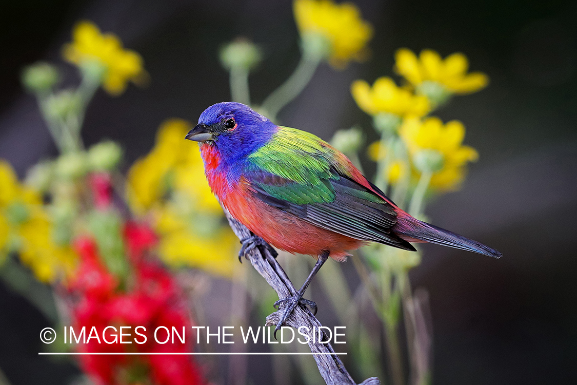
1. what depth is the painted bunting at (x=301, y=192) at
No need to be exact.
31 centimeters
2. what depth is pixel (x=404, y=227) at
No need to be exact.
30 centimeters
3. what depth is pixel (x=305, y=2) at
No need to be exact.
39 centimeters
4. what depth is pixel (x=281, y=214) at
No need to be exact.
31 centimeters
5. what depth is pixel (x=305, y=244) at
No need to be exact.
31 centimeters
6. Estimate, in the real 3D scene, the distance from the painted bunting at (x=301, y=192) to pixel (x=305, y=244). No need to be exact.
2 centimeters
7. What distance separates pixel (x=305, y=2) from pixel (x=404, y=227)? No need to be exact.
15 centimeters
